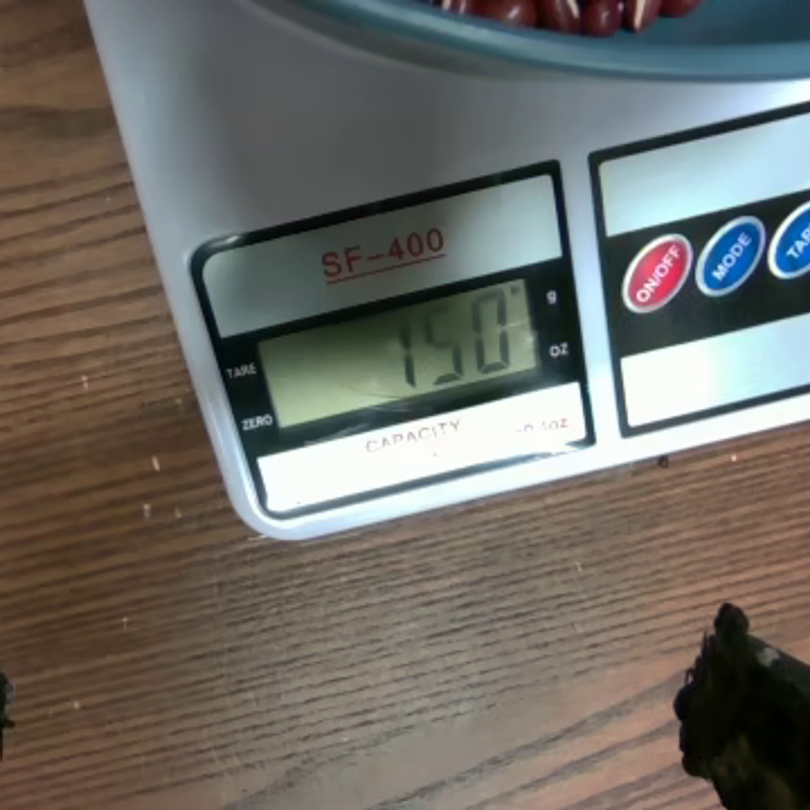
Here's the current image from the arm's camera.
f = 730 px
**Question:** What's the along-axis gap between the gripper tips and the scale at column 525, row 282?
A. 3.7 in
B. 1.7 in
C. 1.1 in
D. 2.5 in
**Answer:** D. 2.5 in

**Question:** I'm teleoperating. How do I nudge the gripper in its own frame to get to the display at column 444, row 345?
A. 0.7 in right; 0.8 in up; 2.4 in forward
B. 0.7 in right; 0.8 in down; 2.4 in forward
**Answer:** A. 0.7 in right; 0.8 in up; 2.4 in forward

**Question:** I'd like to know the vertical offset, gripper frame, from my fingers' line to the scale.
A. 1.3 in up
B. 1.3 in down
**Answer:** A. 1.3 in up

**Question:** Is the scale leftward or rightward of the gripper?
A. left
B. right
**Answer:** B. right

